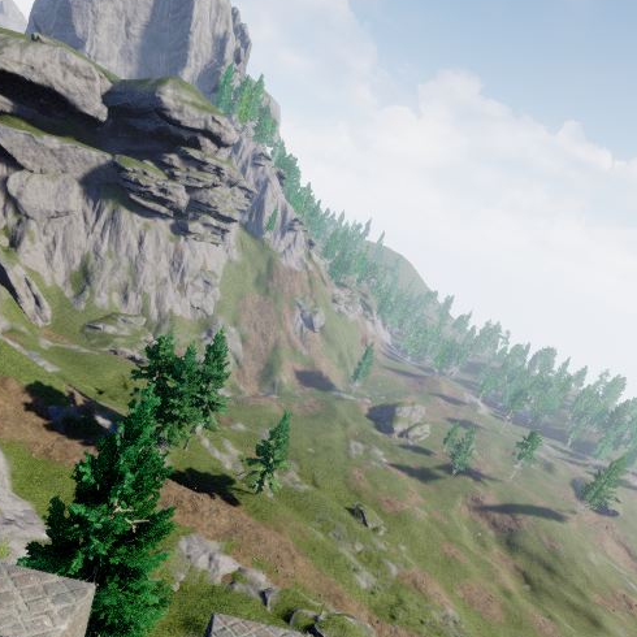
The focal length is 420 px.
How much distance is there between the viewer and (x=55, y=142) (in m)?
69.4

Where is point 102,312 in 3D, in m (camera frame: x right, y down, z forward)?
(-36.86, -0.61, 70.82)

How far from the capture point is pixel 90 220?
7398 cm

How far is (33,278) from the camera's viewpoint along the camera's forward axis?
65.3m

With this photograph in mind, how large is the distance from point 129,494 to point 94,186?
3000 inches

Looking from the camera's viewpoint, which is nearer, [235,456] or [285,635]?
[285,635]

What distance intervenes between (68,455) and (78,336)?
3621cm

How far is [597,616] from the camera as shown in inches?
2044

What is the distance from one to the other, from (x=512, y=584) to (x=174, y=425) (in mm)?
51267

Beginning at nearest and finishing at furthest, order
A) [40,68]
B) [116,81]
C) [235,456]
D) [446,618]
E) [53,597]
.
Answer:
[53,597]
[446,618]
[235,456]
[40,68]
[116,81]

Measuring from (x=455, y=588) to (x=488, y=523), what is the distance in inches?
988

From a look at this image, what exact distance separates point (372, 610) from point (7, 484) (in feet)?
101

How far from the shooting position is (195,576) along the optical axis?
89.3 feet

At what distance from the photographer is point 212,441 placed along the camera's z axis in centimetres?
5311

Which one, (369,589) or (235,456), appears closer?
(369,589)

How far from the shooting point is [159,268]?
80147 mm

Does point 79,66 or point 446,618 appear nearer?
point 446,618

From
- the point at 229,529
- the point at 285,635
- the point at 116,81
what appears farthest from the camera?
the point at 116,81

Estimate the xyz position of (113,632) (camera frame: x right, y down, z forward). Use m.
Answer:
(-6.80, 10.46, 12.84)

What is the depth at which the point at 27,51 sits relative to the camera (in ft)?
217

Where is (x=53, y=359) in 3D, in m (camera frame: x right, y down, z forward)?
(-34.75, 5.64, 54.00)

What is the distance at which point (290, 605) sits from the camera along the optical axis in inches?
1063

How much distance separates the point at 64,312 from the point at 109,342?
903 centimetres
